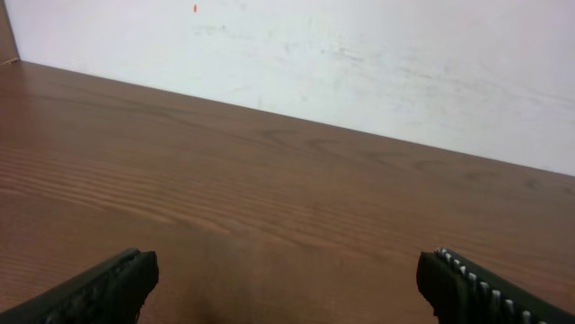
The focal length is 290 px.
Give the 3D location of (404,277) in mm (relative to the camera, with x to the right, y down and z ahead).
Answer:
(126, 126, 317)

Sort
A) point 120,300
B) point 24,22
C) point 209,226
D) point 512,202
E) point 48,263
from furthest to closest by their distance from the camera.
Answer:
point 24,22 → point 512,202 → point 209,226 → point 48,263 → point 120,300

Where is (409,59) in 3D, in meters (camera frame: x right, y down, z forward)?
(0.225, -0.193, 0.548)

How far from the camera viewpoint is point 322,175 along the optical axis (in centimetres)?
45.6

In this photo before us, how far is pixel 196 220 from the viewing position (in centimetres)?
32.7

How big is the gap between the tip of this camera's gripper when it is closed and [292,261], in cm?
22.3

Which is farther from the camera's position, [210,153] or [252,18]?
[252,18]

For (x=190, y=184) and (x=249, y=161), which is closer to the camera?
(x=190, y=184)

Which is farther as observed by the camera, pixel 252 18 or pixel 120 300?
pixel 252 18

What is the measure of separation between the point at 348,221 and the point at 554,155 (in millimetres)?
574

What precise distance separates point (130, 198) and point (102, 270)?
0.966ft

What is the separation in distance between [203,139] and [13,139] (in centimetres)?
24.3

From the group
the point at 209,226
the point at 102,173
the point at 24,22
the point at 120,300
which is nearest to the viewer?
the point at 120,300

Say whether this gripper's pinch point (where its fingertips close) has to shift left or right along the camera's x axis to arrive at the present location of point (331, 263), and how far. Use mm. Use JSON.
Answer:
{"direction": "right", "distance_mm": 46}

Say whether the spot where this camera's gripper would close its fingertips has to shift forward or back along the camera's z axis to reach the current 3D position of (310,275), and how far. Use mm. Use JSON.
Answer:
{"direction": "forward", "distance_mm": 201}

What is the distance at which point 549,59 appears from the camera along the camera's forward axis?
53.5 centimetres

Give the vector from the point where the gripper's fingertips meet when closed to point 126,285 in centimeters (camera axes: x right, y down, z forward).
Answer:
(-4.2, -0.1, -1.9)

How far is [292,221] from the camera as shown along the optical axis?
1.172ft

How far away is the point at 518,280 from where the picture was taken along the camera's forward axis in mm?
349

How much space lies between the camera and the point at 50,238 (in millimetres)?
270

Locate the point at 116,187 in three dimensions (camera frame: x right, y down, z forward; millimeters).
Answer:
(-206, 30, 344)

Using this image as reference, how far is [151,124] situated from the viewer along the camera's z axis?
482mm

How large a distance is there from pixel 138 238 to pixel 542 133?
0.767 meters

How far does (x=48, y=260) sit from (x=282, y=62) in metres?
0.462

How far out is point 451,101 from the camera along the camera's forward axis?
22.96 inches

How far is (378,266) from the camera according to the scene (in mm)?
324

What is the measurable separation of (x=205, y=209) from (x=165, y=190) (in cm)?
5.8
